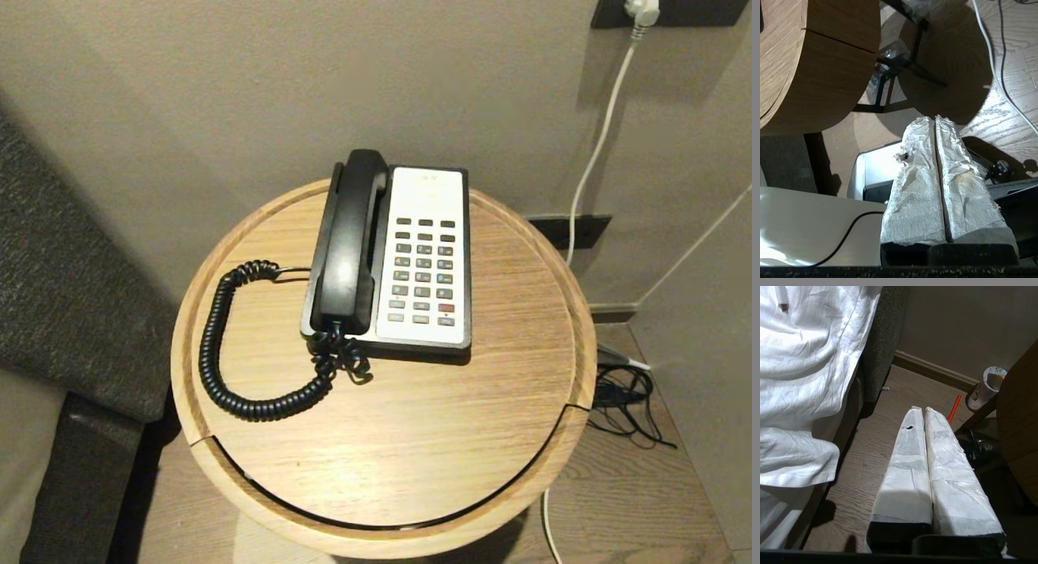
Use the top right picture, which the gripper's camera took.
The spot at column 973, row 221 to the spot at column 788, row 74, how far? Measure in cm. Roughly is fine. 33 cm
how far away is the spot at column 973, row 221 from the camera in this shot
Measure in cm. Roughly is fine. 7 cm
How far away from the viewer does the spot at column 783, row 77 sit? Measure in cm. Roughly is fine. 35 cm
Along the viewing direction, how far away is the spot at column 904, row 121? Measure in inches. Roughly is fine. 37 in
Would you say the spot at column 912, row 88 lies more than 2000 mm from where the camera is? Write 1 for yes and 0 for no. 0
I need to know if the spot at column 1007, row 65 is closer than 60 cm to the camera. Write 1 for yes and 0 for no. 0
